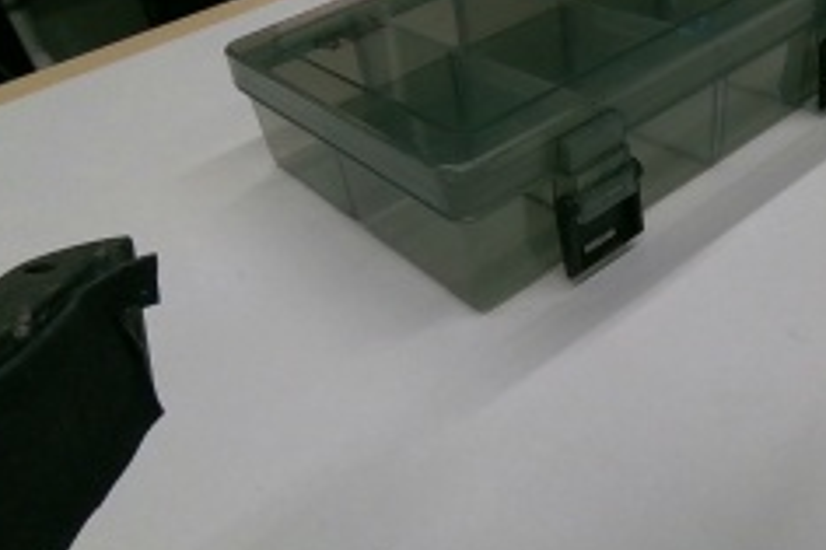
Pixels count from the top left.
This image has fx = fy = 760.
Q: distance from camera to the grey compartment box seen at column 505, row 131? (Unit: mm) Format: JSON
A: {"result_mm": 187}
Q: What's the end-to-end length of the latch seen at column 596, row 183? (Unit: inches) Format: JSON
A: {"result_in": 1.5}
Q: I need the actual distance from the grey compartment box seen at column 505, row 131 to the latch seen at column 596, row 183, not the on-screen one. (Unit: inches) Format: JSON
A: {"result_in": 1.1}
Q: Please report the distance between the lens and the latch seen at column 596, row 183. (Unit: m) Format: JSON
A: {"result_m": 0.193}
